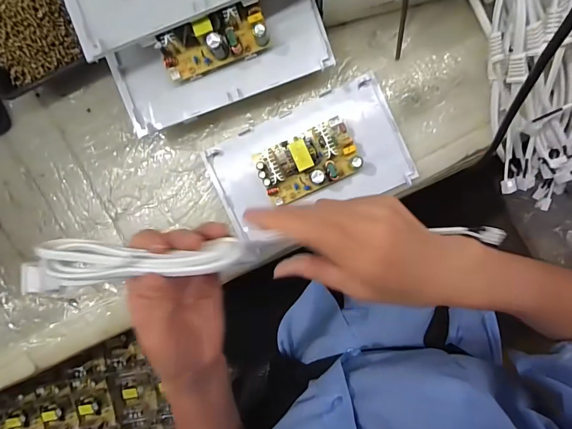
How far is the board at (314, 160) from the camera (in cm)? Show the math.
Opposite edges: (261, 183), (353, 140)
Physical size ≈ 10.2 cm
Size in the image = √((353 − 261)² + (183 − 140)²) = 102 px
Focal length ≈ 360 px
Distance = focal length × physical size ÷ size in the image = 360 × 10.2 ÷ 102 = 36.0 cm
